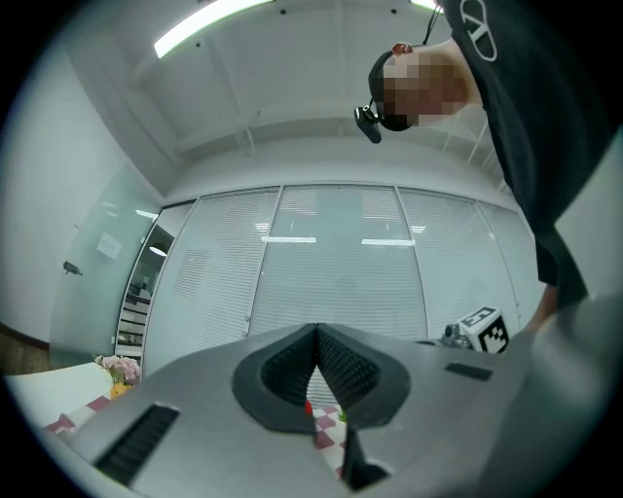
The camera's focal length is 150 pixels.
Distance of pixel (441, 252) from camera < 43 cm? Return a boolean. False
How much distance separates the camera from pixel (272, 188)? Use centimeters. 136 cm.
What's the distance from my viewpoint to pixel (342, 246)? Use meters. 1.00 m.
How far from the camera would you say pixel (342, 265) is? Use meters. 0.94 m.
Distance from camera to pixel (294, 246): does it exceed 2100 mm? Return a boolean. False
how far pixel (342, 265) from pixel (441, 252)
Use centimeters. 78 cm.
